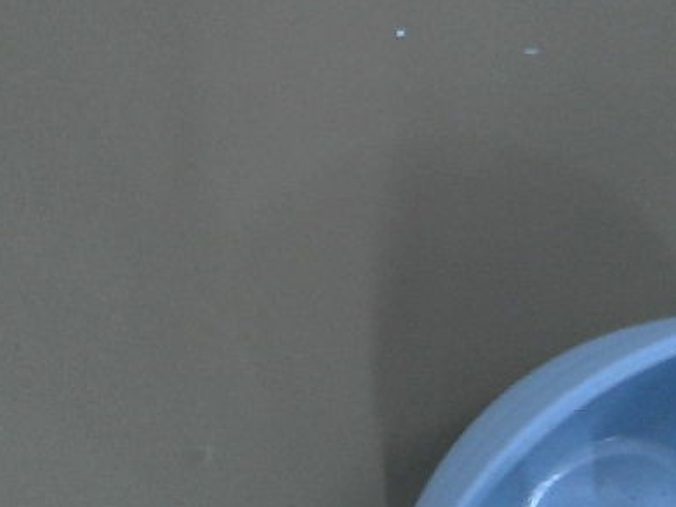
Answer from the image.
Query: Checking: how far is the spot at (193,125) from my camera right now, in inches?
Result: About 6.5 inches.
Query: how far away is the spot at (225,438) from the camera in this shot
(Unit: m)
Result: Looks like 0.175 meters.
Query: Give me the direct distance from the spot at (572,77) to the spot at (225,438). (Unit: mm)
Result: 109 millimeters or so.
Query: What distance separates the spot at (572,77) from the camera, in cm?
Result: The camera is 17.5 centimeters from the spot at (572,77).
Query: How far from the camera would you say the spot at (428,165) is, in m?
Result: It's about 0.173 meters away.
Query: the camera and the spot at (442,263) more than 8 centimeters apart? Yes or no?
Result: Yes
